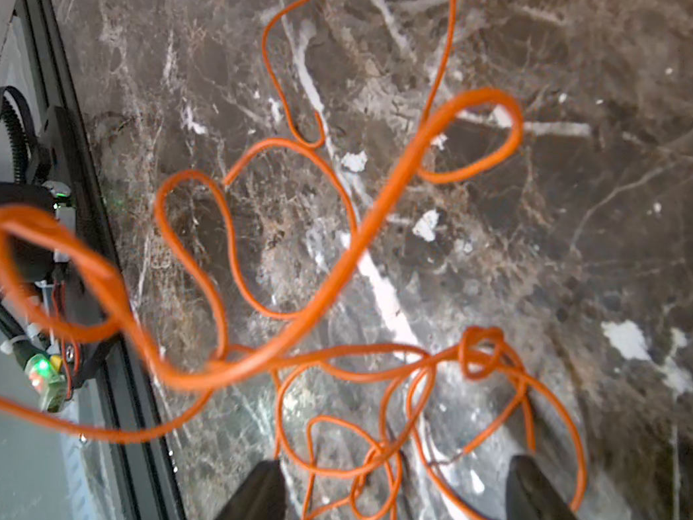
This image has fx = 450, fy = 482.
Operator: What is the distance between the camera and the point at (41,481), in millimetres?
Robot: 370 millimetres
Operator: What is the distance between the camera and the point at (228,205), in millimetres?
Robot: 217 millimetres
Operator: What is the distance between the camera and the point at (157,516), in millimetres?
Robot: 253 millimetres
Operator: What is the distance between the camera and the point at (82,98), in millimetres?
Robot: 354 millimetres
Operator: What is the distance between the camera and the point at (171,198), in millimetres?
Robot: 255 millimetres
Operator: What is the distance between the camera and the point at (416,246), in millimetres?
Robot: 142 millimetres
